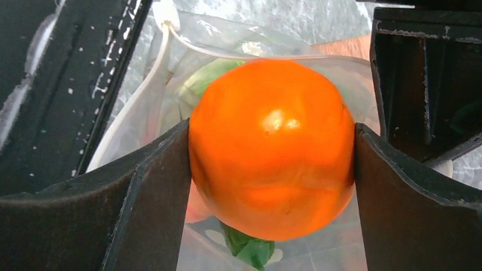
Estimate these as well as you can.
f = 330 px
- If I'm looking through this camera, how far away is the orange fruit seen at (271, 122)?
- About 4.6 inches from the camera.
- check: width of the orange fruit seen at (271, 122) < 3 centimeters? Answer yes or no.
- no
